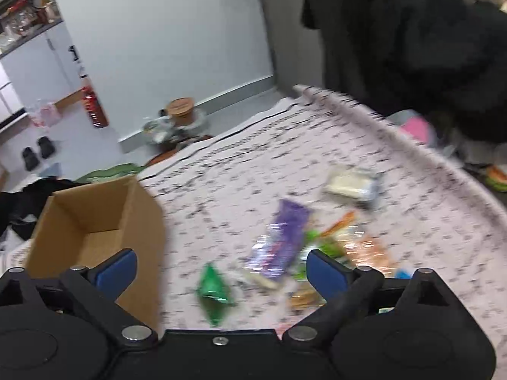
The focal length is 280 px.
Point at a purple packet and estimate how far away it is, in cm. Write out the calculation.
Location: (283, 237)
Edges: (263, 233), (298, 254)
Apparent span = sqrt((298 - 263)**2 + (254 - 233)**2) = 41 px
Physical span ~ 4.6 cm
Depth = focal length * physical span / apparent span = 280 * 4.6 / 41 = 31.4 cm
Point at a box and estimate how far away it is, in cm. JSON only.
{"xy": [141, 222], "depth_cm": 31.9}
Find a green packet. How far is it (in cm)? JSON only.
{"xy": [215, 294], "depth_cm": 26.8}
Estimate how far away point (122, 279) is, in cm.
11.5
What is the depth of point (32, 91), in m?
1.991
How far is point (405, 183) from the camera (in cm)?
32.9
